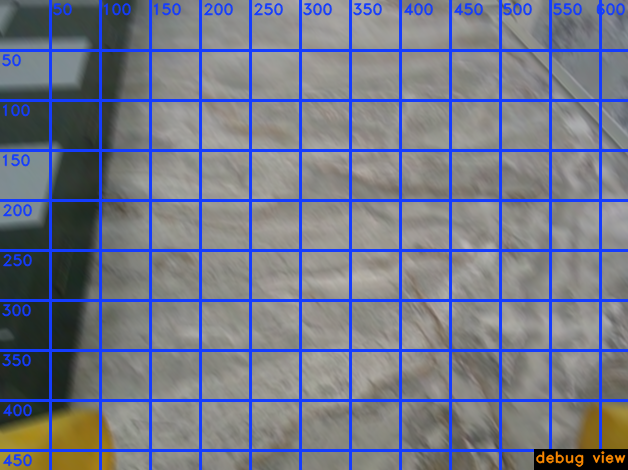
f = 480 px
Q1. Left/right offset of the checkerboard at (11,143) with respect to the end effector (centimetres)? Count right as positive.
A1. -12.0

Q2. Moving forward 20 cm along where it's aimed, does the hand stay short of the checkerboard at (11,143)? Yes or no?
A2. no

